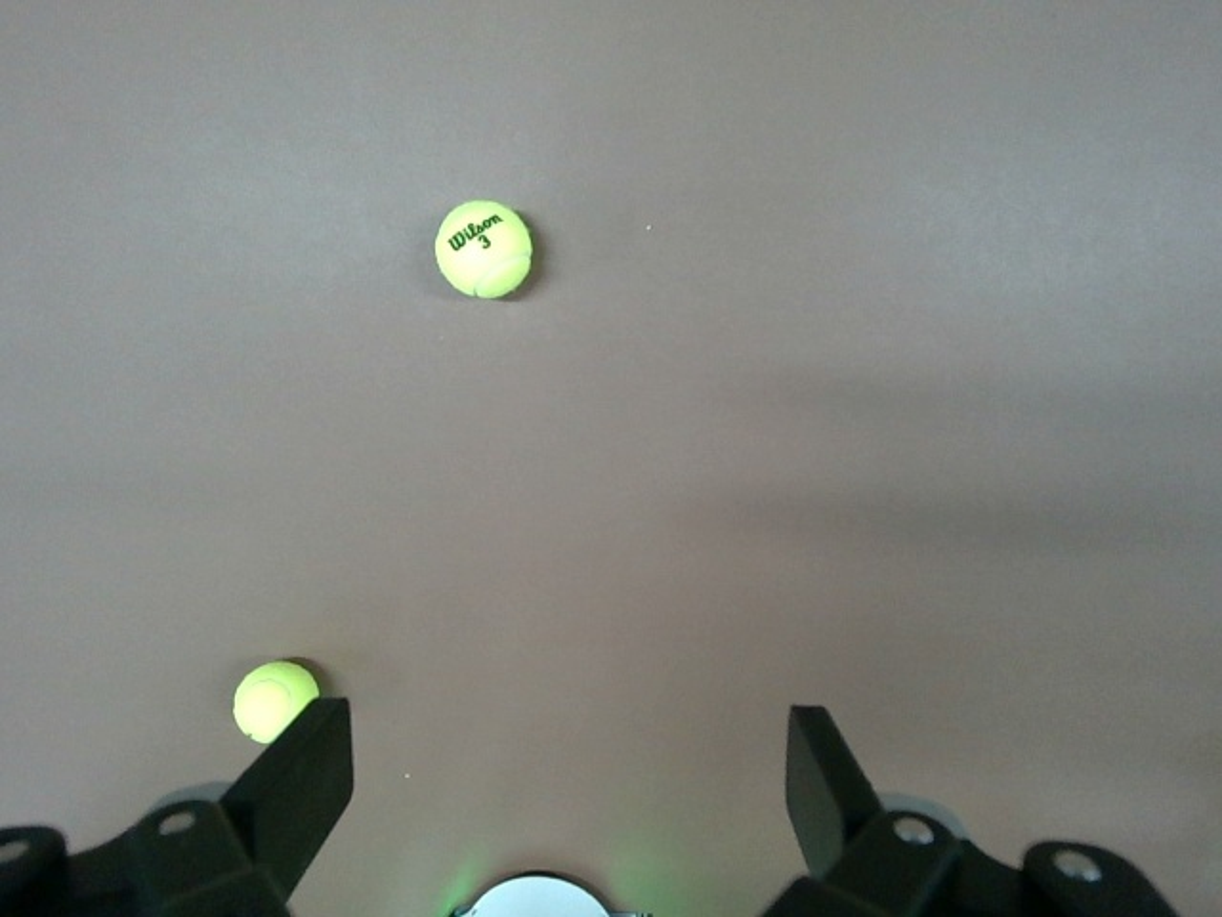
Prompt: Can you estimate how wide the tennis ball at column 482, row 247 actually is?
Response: 6.8 cm

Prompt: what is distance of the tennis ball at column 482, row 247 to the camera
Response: 51.6 cm

